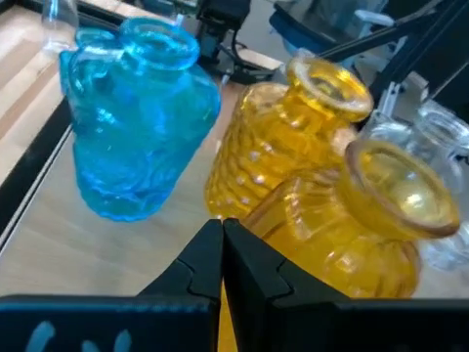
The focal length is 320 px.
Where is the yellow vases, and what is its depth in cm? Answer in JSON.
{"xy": [340, 204], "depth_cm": 10.8}
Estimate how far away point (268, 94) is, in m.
0.17
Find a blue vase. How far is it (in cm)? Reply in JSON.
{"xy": [137, 116], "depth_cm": 12.7}
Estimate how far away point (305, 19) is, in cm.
212.0
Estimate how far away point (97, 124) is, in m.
0.13
